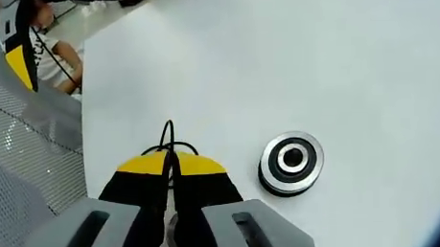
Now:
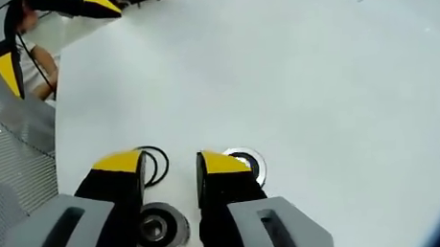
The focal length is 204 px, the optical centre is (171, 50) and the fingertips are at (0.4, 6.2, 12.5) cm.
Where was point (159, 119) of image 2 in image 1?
[191, 107]
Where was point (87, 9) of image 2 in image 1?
out of view
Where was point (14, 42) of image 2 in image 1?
[28, 36]
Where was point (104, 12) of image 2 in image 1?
out of view
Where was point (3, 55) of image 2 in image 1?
[14, 48]
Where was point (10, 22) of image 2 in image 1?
[22, 17]
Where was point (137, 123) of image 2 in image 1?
[166, 111]
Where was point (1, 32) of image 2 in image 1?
[12, 27]
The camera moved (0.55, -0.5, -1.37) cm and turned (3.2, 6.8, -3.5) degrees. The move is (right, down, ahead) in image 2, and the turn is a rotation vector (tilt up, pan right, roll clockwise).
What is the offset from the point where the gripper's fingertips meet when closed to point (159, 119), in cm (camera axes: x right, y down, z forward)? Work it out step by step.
In image 1: (191, 107)
Lens distortion: small
Without the rotation = (191, 107) rotated by (-3.2, -6.8, 3.5) degrees = (163, 120)
Parallax in x = 163 - 159 = 4 px, too small to triangulate
Depth by eye ≈ 20.7 cm
Right of the camera ≈ -1.2 cm
Down from the camera ≈ 7.3 cm
From the fingertips = (right, down, depth) - fingertips = (-1.2, 7.3, 20.7) - (0.4, 6.2, 12.5) = (-1.6, 1.1, 8.2) cm
If I closed now, would that point be between the fingertips? no
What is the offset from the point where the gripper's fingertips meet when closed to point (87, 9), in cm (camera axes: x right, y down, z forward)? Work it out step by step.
In image 1: out of view, so can't triangulate
Depth by eye ≈ 21.3 cm
Right of the camera ≈ -9.4 cm
Down from the camera ≈ -4.7 cm
From the fingertips = (right, down, depth) - fingertips = (-9.4, -4.7, 21.3) - (0.4, 6.2, 12.5) = (-9.8, -10.9, 8.8) cm
If I closed now, would that point be between the fingertips? no
